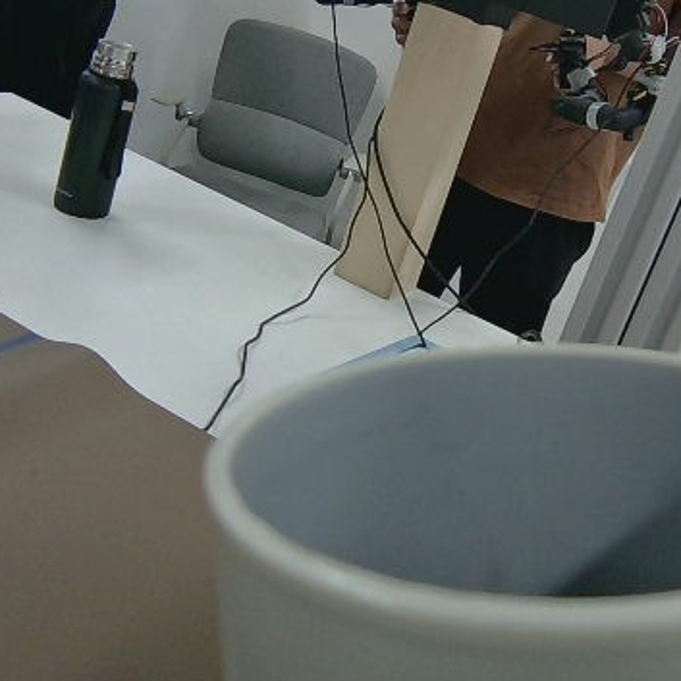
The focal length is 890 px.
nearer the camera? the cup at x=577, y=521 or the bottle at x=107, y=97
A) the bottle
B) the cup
B) the cup
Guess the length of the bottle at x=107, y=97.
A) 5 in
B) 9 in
B) 9 in
